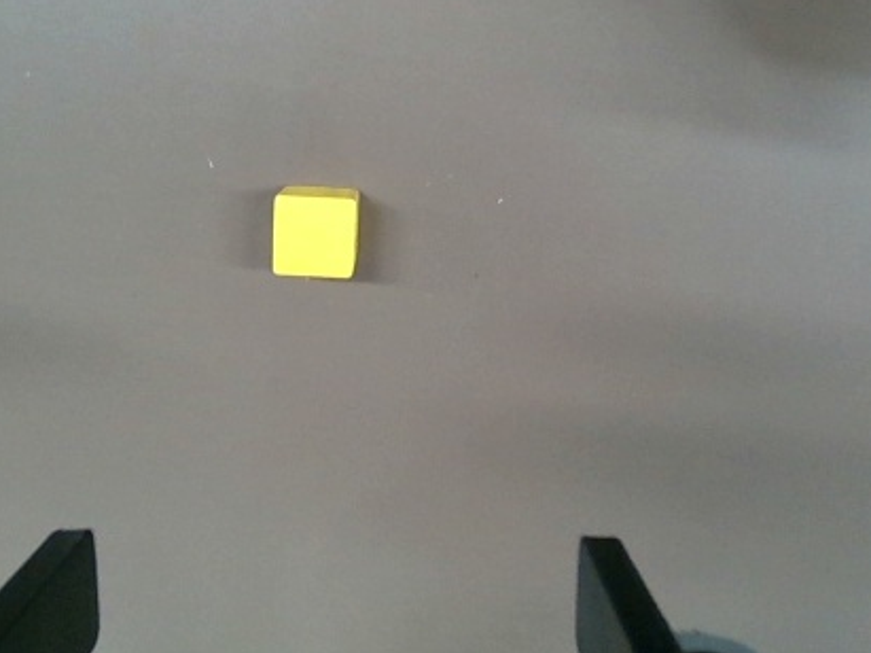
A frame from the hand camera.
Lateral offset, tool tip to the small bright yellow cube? left 0.039 m
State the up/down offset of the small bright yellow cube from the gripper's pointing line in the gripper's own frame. up 0.045 m
